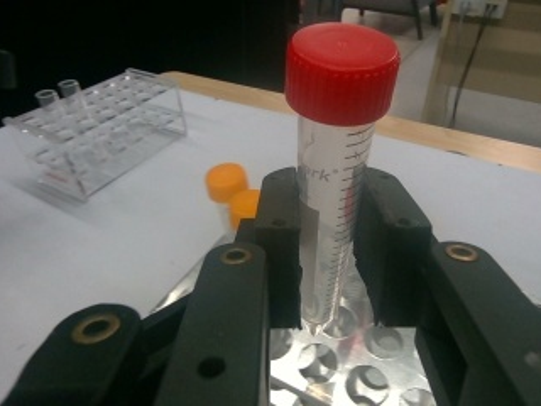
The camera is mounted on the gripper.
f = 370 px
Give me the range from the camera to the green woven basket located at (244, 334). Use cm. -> Not in the image.
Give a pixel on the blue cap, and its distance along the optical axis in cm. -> Not in frame.
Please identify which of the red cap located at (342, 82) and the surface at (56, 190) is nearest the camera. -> The red cap located at (342, 82).
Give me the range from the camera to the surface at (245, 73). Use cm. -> 151.0 cm.
